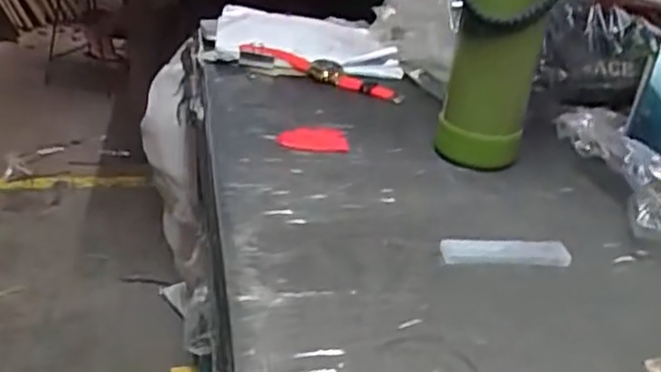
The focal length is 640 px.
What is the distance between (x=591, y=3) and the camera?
92.5 centimetres

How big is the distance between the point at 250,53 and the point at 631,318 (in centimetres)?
61.4

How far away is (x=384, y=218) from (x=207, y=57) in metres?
0.49

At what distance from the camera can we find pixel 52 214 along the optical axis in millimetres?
2121

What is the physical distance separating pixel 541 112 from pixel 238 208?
58.0cm

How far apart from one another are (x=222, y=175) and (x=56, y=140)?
2.30 metres

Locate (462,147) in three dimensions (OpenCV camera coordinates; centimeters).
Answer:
(14.9, -4.3, 71.8)

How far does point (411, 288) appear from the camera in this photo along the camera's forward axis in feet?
1.66

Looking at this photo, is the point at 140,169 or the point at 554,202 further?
the point at 140,169

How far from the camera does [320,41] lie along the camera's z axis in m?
1.07

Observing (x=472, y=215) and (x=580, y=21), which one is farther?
(x=580, y=21)

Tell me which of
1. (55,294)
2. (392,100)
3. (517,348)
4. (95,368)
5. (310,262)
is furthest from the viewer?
(55,294)

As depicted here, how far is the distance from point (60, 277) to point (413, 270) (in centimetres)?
155.2

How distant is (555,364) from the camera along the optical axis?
45.2 centimetres

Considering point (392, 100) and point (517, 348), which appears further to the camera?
point (392, 100)

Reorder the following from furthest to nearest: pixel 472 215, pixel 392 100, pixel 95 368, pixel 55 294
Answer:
1. pixel 55 294
2. pixel 95 368
3. pixel 392 100
4. pixel 472 215

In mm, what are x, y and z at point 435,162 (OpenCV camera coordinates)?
(120, -27, 724)

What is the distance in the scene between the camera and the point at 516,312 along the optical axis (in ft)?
1.62

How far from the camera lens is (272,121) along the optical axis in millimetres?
769

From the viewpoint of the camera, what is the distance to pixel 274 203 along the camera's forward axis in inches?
23.26

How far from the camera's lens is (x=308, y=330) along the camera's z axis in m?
0.45

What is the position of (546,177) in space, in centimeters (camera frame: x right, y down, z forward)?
(24.8, -1.0, 73.0)

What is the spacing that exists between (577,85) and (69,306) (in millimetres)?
1436
